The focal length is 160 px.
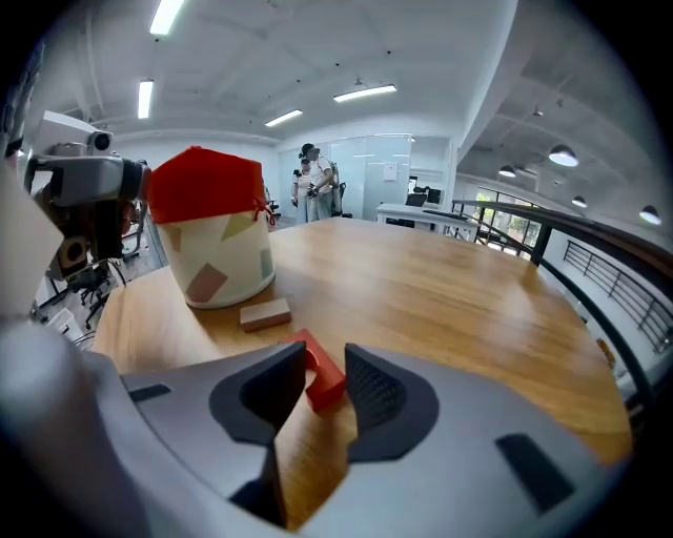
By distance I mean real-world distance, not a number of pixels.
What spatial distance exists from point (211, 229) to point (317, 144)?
5.006m

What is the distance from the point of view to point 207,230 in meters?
0.157

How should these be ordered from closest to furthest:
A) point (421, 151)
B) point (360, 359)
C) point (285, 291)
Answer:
point (360, 359), point (285, 291), point (421, 151)

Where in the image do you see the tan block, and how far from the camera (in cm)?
[265,312], 18.0 cm

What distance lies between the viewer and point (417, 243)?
0.475 metres

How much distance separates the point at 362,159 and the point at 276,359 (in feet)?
14.344

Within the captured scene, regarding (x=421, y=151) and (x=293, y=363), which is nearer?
(x=293, y=363)

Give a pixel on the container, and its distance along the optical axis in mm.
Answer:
(216, 247), 170 mm

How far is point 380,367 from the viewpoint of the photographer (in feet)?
0.236

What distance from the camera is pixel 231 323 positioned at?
180 mm

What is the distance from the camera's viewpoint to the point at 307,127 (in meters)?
3.681

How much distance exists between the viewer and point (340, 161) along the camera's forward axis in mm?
3711

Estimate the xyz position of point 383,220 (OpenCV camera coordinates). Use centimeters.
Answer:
(53.6, -46.7, 146.8)

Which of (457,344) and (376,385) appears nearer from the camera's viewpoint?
(376,385)

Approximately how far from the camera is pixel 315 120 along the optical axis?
3.455m

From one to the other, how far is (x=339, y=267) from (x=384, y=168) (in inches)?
154.52

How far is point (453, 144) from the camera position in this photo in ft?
7.397

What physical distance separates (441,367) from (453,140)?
424.6 cm

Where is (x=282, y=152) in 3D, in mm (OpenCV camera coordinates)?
(-1519, -3826, 4504)
